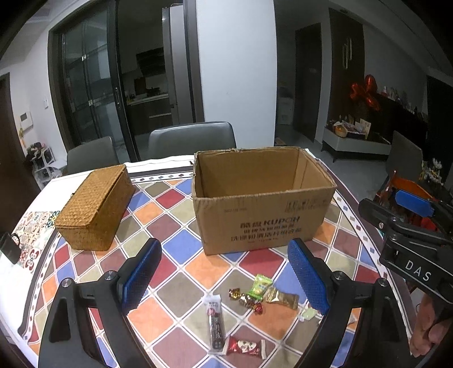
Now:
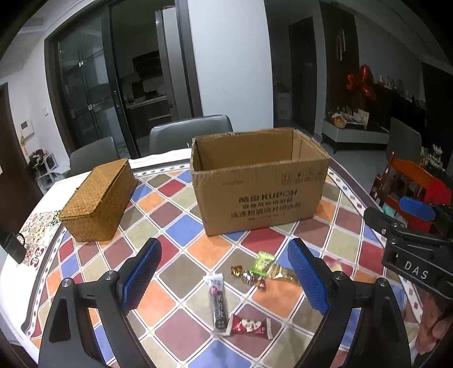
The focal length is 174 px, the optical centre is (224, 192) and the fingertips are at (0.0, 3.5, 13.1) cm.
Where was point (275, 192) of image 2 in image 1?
[278, 218]
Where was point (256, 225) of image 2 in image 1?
[255, 247]
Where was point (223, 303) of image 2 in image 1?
[220, 324]
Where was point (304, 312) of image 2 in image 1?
[297, 334]
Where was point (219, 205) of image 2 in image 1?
[220, 229]
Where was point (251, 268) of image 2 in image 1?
[248, 292]
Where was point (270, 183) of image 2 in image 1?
[273, 210]
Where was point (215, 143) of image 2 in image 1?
[217, 159]
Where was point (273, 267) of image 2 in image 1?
[270, 291]
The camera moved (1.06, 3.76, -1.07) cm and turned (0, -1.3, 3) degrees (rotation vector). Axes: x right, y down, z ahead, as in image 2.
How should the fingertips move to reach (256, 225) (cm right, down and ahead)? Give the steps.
Same point in image 1: (255, 247)
Lens distortion: too large to triangulate
Depth by eye ~ 32.6 cm
Right of the camera ~ 6.1 cm
Down from the camera ~ 6.4 cm
From the fingertips = (right, down, depth) - fingertips = (6.1, 6.4, 32.6) - (0.0, 3.5, 13.1) = (6.1, 2.9, 19.5) cm
Between the fingers? no
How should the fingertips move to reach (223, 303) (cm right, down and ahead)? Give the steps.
Same point in image 1: (220, 324)
Lens distortion: too large to triangulate
Depth by eye ~ 21.9 cm
Right of the camera ~ -0.2 cm
Down from the camera ~ 16.4 cm
From the fingertips = (right, down, depth) - fingertips = (-0.2, 16.4, 21.9) - (0.0, 3.5, 13.1) = (-0.2, 12.9, 8.8) cm
Between the fingers? no
